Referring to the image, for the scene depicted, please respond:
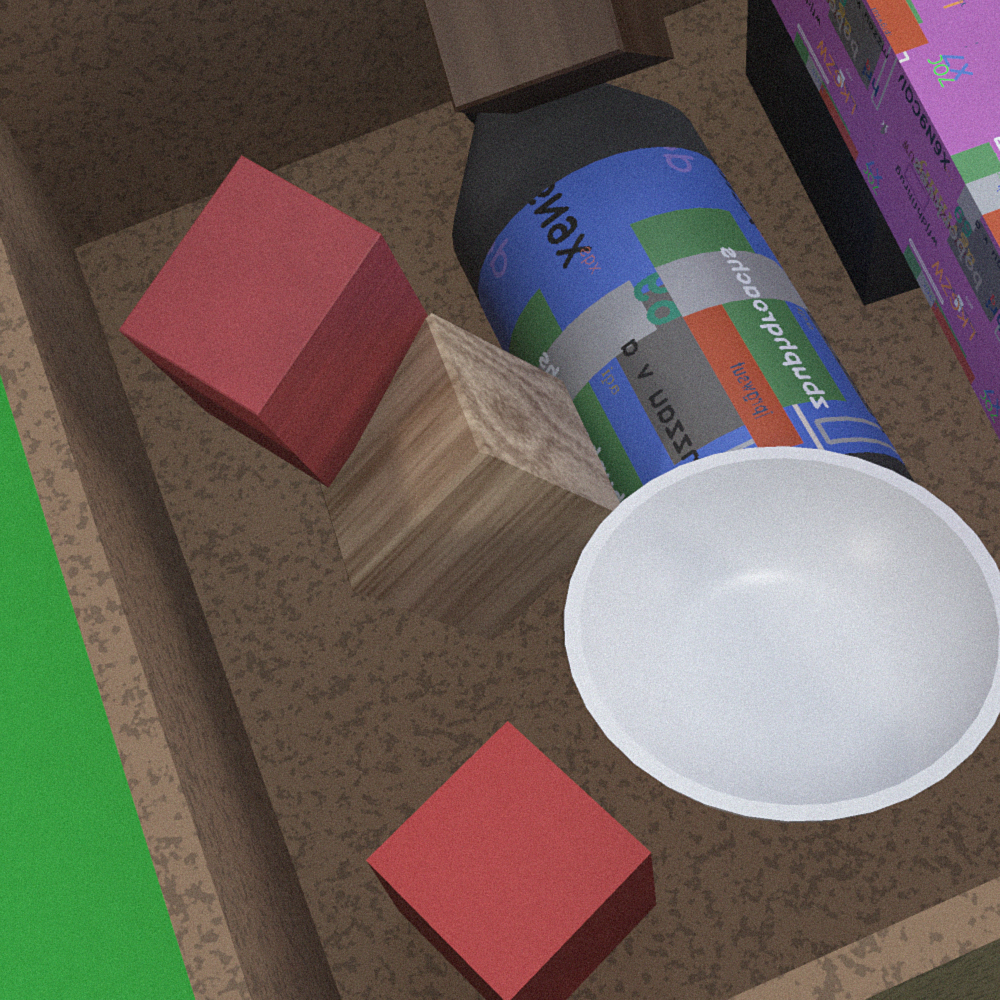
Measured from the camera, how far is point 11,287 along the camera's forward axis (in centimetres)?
32.8

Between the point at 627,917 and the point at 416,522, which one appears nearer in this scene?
the point at 416,522

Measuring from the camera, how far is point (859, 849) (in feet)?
1.234

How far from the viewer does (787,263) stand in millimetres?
452

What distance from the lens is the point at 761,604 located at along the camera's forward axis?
33.4 cm

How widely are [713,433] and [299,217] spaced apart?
0.099 m

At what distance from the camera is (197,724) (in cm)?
32.6

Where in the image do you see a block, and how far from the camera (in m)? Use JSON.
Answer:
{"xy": [517, 874], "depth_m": 0.340}

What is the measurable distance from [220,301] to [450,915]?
0.427 feet

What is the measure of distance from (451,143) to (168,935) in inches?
9.19

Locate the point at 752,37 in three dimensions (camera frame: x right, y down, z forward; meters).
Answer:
(0.070, -0.128, 0.464)

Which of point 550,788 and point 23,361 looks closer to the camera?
point 23,361

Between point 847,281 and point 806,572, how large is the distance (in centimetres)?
13.7

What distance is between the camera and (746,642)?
1.078ft

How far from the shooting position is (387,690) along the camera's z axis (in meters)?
0.406

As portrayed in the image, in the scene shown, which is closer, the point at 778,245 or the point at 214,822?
the point at 214,822

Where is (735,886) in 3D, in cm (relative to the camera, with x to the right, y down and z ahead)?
(5.3, 8.6, 37.5)

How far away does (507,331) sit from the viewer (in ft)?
1.310
